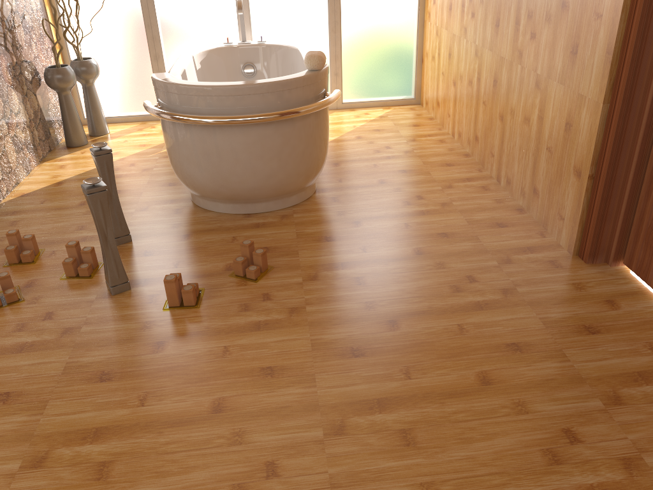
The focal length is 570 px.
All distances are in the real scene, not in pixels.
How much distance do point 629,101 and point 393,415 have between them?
1412 millimetres

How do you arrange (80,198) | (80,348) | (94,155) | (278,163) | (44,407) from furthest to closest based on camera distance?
(80,198) > (278,163) > (94,155) > (80,348) > (44,407)

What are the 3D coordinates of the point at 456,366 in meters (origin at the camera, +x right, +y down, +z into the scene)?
(0.42, 0.40, 1.84)

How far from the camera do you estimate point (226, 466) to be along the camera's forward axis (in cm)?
152

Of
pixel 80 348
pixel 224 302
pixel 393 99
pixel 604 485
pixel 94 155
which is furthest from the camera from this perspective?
pixel 393 99

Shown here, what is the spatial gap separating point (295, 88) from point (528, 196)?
1261mm

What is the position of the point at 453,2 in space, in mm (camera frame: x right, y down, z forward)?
(826, -1579, 3690)

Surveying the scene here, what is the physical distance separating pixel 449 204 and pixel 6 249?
2114mm

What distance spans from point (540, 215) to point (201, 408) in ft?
6.00

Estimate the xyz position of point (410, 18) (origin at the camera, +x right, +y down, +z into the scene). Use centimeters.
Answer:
(65, -177, 441)

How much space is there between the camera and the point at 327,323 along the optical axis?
6.80 ft

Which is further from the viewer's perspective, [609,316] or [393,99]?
[393,99]

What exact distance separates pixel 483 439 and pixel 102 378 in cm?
120

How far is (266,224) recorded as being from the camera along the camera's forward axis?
2.80 m

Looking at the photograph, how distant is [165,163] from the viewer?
363 cm

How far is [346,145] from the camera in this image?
151 inches

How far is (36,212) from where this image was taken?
3.03 meters

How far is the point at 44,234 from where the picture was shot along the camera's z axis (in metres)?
2.79

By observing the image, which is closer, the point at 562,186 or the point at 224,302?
the point at 224,302

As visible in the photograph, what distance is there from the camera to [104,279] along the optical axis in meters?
2.40

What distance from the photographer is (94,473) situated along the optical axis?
1.52 metres

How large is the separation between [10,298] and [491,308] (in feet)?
6.17
